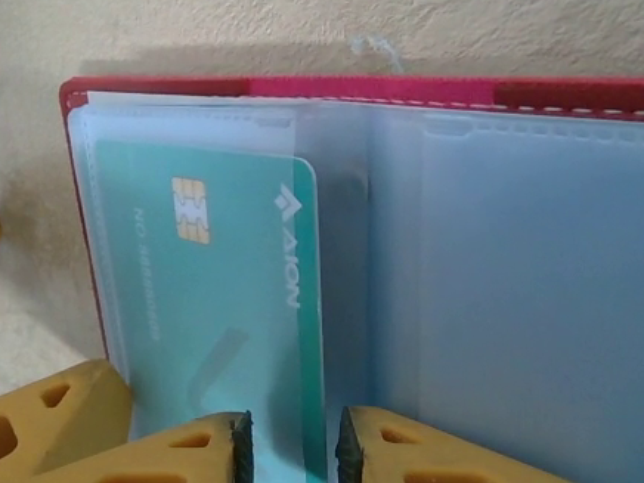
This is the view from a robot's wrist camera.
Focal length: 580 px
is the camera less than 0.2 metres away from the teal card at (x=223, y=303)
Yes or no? Yes.
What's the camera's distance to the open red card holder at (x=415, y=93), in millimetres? 80 millimetres.
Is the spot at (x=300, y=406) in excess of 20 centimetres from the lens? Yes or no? No.
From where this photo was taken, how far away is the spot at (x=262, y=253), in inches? 3.5 inches.
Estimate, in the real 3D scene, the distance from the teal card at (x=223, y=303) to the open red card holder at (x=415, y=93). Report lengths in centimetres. 4.6 centimetres.
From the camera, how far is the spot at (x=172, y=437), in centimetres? 7.9 centimetres.
